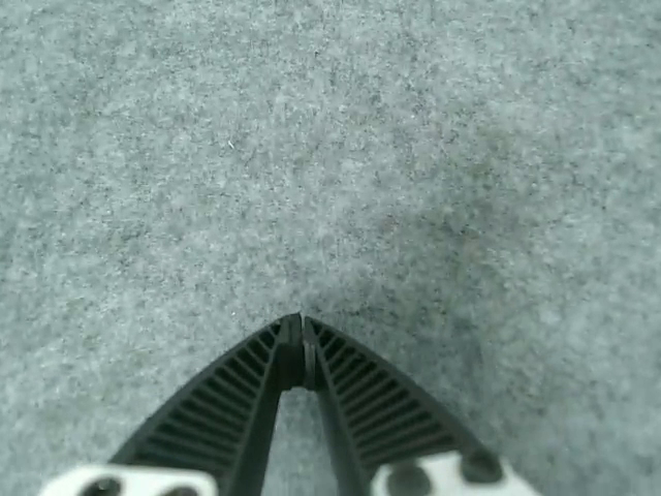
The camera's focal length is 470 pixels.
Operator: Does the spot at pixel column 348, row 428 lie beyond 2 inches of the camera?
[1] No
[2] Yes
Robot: 2
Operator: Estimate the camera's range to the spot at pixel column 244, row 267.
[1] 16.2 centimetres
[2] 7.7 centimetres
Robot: 1
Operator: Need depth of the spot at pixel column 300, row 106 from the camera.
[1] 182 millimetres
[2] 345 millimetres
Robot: 1
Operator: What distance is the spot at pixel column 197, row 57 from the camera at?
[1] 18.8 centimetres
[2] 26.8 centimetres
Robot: 1
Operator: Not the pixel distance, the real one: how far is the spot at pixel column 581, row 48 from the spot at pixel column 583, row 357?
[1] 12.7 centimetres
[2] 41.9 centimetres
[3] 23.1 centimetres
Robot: 1
